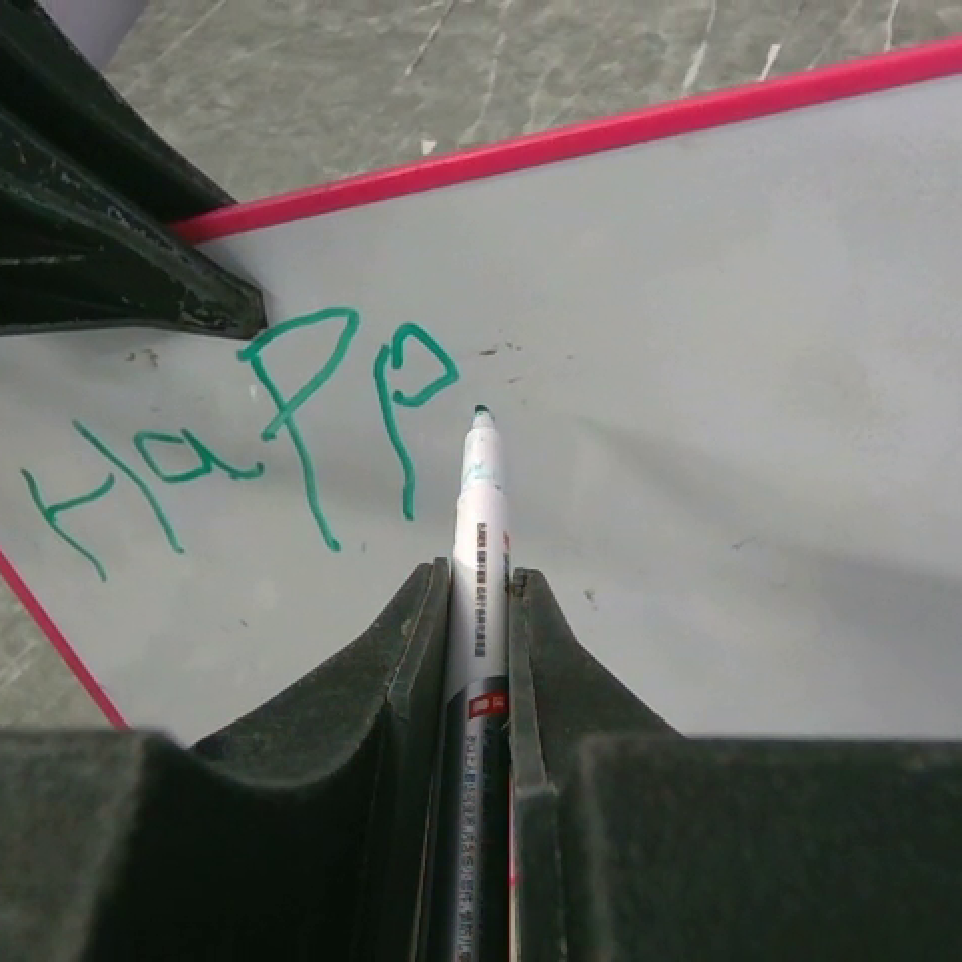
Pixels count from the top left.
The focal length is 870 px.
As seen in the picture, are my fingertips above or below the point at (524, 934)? Above.
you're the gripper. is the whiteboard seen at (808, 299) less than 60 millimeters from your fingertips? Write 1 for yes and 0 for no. 0
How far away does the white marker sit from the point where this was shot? 97 millimeters.
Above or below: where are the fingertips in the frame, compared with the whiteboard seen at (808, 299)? Below.
